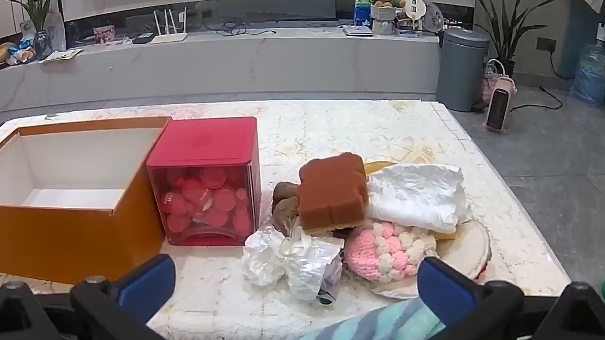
Q: Roughly where is the brown bear-shaped sponge relative to the camera, in mm? Use x right, y down, z forward for the axes and give x, y, z.
A: (32, 24, 364)
Q: Using a camera-centered coordinate system with x right, y down, z forward, where is the red lid, in mm?
A: (-100, 13, 398)
